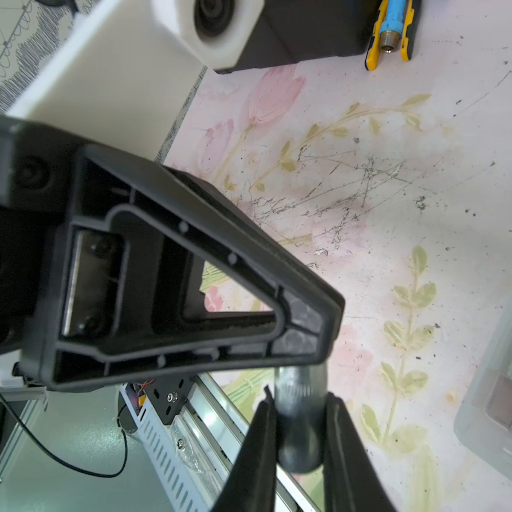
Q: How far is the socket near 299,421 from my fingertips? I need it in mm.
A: 13
